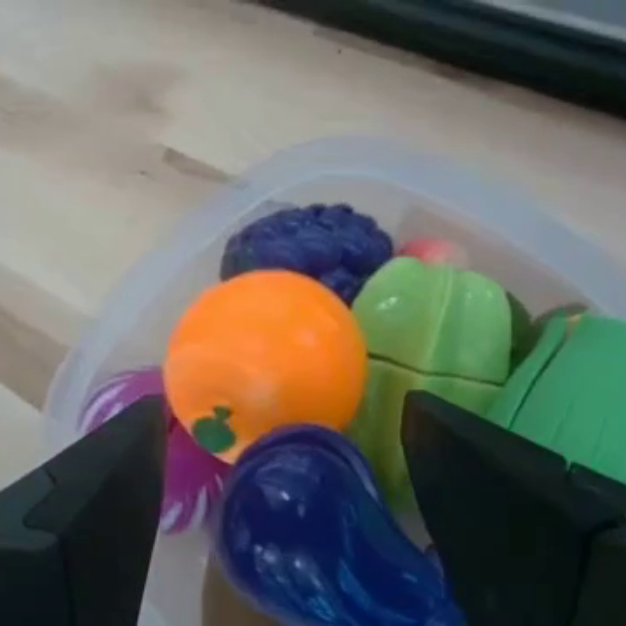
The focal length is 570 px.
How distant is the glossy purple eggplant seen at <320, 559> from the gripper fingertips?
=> 3.1 cm
